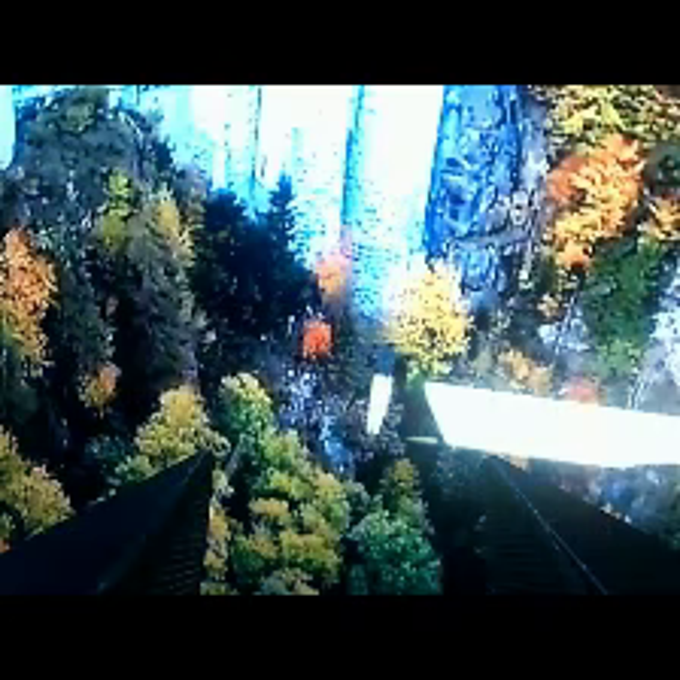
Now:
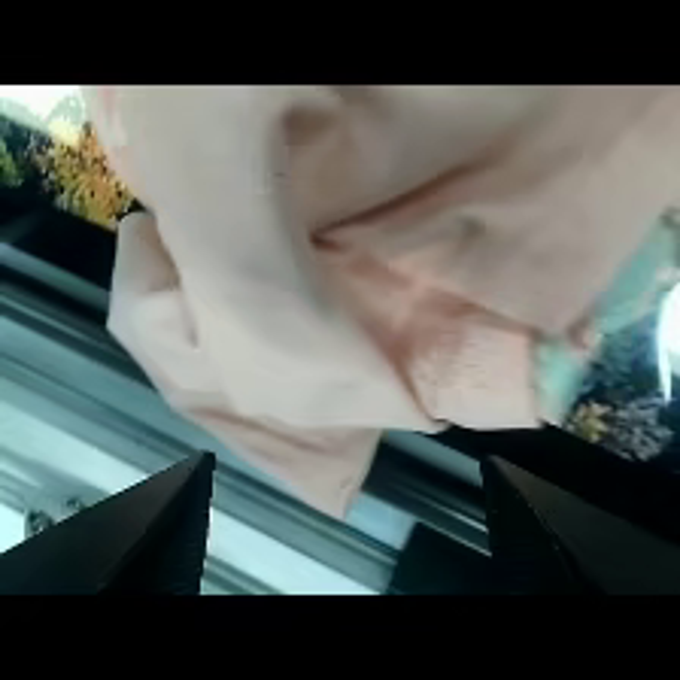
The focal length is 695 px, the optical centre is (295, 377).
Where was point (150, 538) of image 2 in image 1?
on the gripper
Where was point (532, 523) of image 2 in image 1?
on the gripper
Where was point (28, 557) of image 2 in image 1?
on the gripper
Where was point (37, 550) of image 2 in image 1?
on the gripper
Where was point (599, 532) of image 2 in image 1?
on the gripper
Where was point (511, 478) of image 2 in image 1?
on the gripper
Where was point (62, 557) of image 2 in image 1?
on the gripper
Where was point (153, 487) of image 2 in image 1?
on the gripper
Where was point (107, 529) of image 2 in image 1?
on the gripper
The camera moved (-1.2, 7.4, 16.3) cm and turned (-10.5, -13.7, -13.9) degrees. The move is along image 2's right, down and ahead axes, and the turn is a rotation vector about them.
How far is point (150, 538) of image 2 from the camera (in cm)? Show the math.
Match in image 1: it moves with the camera, so can't triangulate
Estimated depth ≈ 13.7 cm
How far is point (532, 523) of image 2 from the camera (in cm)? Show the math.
Match in image 1: it moves with the camera, so can't triangulate
Estimated depth ≈ 15.1 cm
